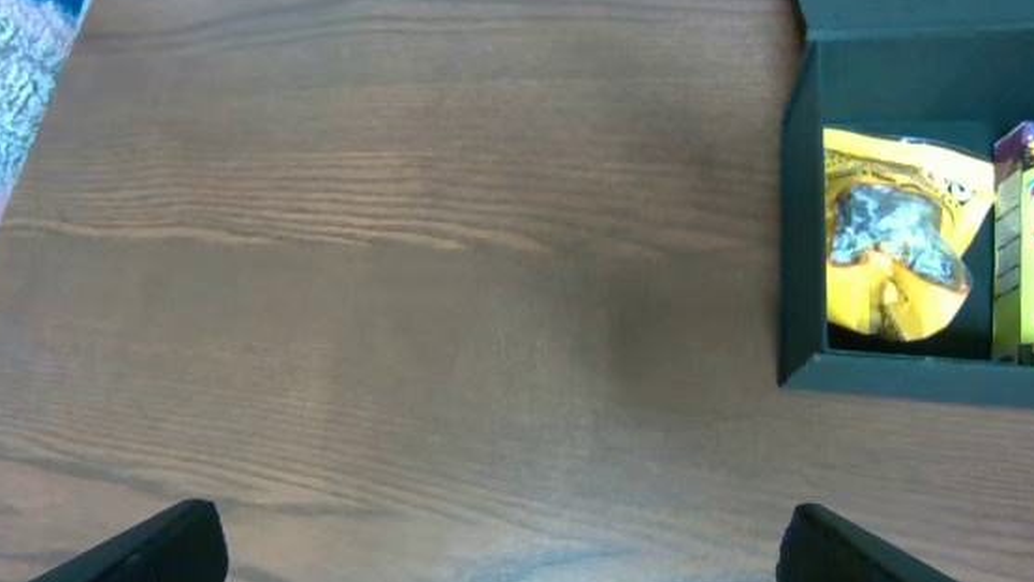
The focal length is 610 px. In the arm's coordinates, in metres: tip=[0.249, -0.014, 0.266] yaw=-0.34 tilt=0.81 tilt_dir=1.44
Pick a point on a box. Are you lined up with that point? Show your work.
Box: pixel (943, 60)
Going straight down, the gripper lands at: (593, 532)
Gap right in the picture ≈ 0.203 m
Gap up in the picture ≈ 0.246 m
Picture right, in the arm's axes = (cos(yaw), sin(yaw)) = (cos(-0.34), sin(-0.34)) = (0.943, -0.333)
Picture up, in the arm's axes = (-sin(yaw), cos(yaw)) = (0.333, 0.943)
Move = gap right × picture right + gap up × picture up = 0.203 × (0.943, -0.333) + 0.246 × (0.333, 0.943) = (0.273, 0.164) m
Goal = tip + move = (0.249, -0.014) + (0.273, 0.164) = (0.522, 0.150) m
Length of the move = √(0.273² + 0.164²) = 0.318 m
Lined up (within 0.02 m)? 0.318 ≥ 0.02, so no
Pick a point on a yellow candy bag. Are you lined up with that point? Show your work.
Yellow candy bag: pixel (909, 189)
Going straight down, the gripper lands at: (593, 532)
Gap right in the picture ≈ 0.179 m
Gap up in the picture ≈ 0.176 m
Picture right, in the arm's axes = (cos(yaw), sin(yaw)) = (cos(-0.34), sin(-0.34)) = (0.943, -0.333)
Picture up, in the arm's axes = (-sin(yaw), cos(yaw)) = (0.333, 0.943)
Move = gap right × picture right + gap up × picture up = 0.179 × (0.943, -0.333) + 0.176 × (0.333, 0.943) = (0.227, 0.106) m
Goal = tip + move = (0.249, -0.014) + (0.227, 0.106) = (0.476, 0.092) m
Length of the move = √(0.227² + 0.106²) = 0.251 m
Lined up (within 0.02 m)? 0.251 ≥ 0.02, so no
